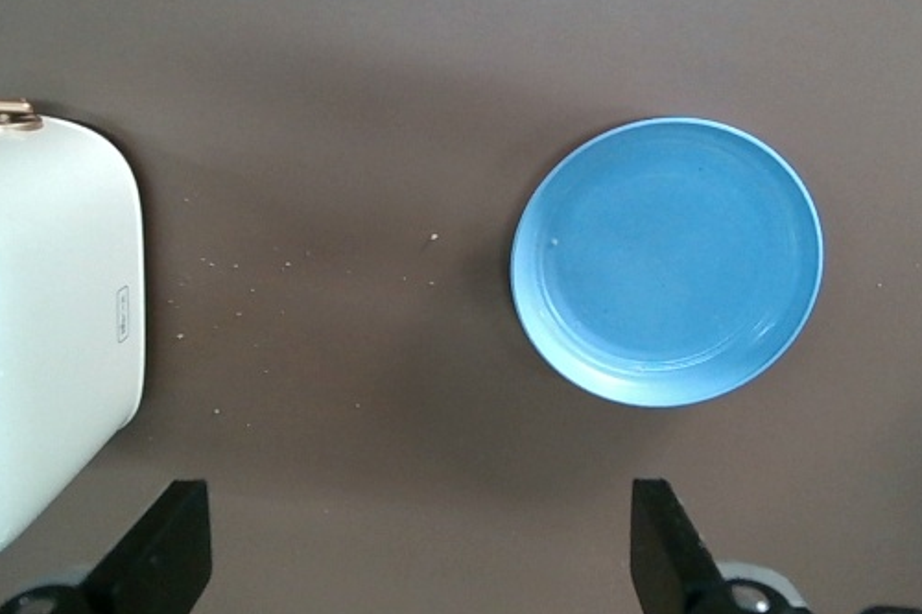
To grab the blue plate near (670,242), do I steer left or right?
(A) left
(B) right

(B) right

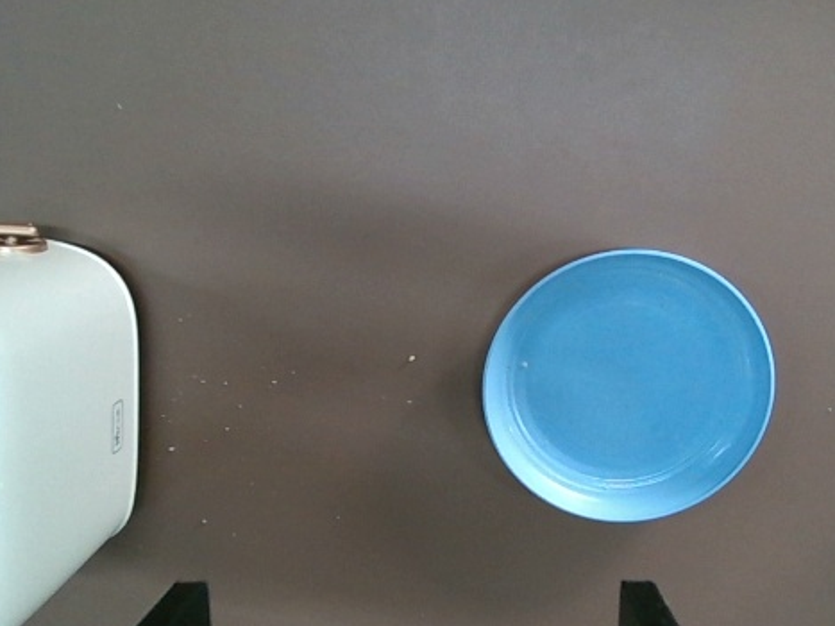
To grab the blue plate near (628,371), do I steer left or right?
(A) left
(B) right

(B) right

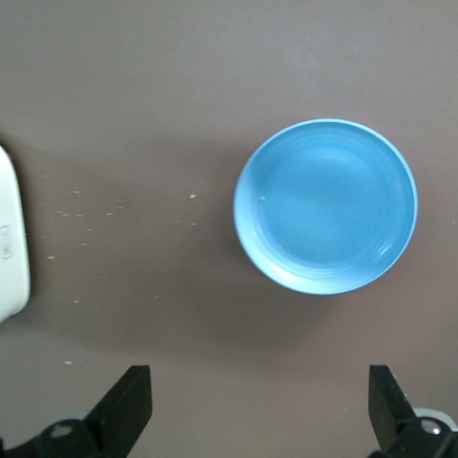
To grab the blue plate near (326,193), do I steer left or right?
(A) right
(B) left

(A) right

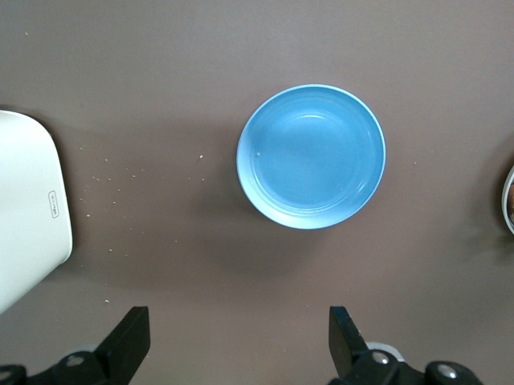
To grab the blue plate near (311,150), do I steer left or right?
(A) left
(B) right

(B) right

